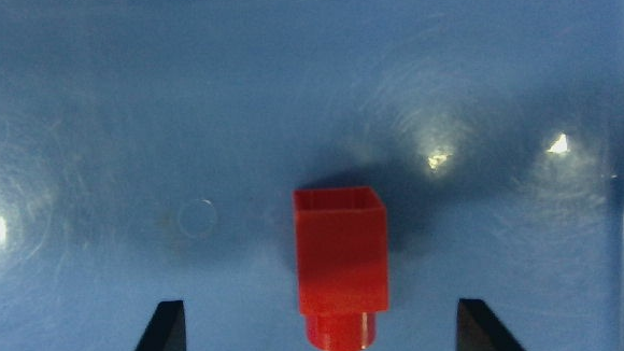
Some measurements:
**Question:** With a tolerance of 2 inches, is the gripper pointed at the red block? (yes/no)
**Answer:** Yes.

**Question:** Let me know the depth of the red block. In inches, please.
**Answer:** Approximately 6.7 inches.

